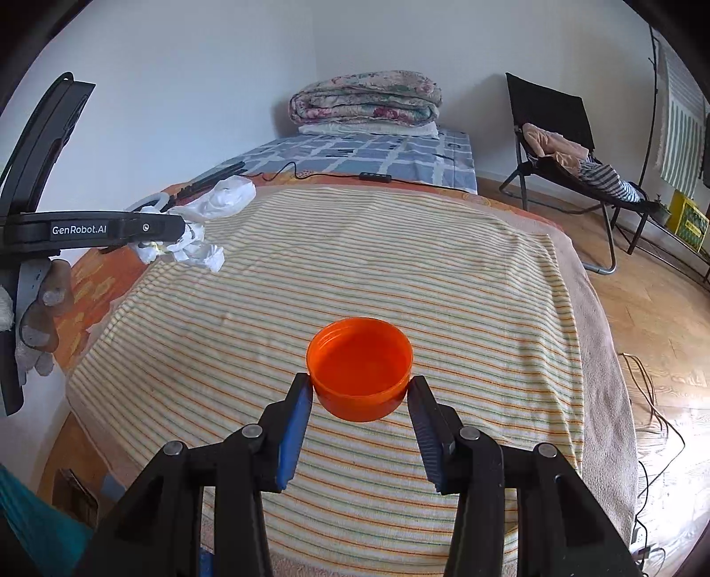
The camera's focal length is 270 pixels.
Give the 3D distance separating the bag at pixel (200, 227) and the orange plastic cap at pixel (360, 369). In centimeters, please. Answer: About 14.6 cm.
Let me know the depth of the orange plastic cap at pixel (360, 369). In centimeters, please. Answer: About 12.1 cm.
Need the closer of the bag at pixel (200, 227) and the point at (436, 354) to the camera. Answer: The bag at pixel (200, 227).
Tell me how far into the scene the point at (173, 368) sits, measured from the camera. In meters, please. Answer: About 0.213 m.
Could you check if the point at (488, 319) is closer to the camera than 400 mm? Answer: Yep.
